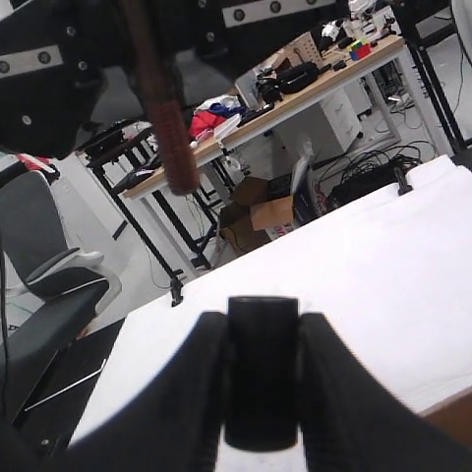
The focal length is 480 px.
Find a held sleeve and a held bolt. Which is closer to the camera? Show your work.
Held sleeve: pixel (261, 374), depth ≈ 10.9 cm
Held bolt: pixel (168, 118), depth ≈ 12.9 cm
Comparison: 10.9 < 12.9
Answer: held sleeve
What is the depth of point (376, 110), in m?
3.699
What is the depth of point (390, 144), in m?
3.048
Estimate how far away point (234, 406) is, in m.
0.107
